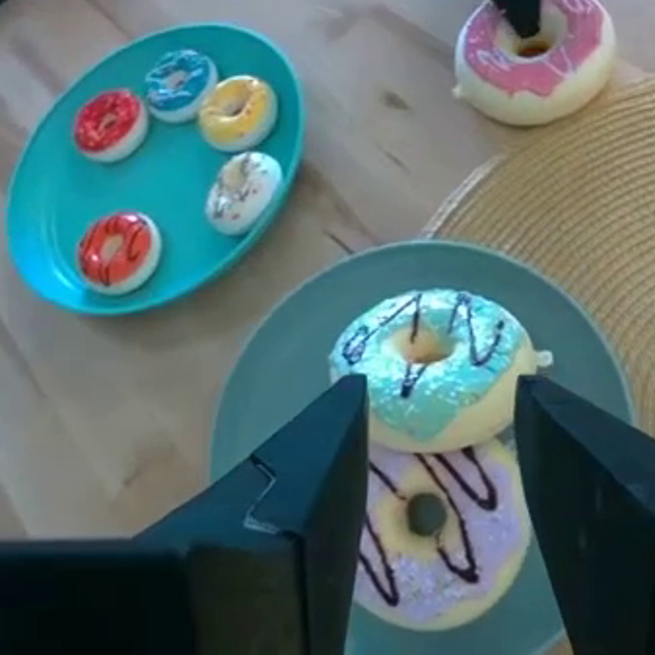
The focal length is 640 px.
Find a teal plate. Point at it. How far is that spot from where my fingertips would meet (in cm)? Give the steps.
Where the fingertips would meet: at (455, 413), depth ~ 10.9 cm
Teal plate: at (70, 189), depth ~ 40.4 cm
Ahead = object depth - fingertip depth = 40.4 - 10.9 = 29.5 cm
Right of the fingertips ~ -21.8 cm
Down from the fingertips ~ -9.3 cm
Straight-line distance = sqrt(ahead**2 + right**2 + down**2) = sqrt(29.5**2 + (-21.8)**2 + (-9.3)**2) = 37.8 cm
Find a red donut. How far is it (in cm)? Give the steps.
Position in the image: (109, 123)
Opposite edges: (83, 153), (139, 97)
Size in the image = sqrt((139 - 83)**2 + (153 - 97)**2) = 79 px
Actual size ~ 5.0 cm
Depth = focal length * actual size / size in the image = 640 * 5.0 / 79 = 40.5 cm
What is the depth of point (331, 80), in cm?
38.7
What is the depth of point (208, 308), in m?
0.346
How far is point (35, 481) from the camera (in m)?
0.335
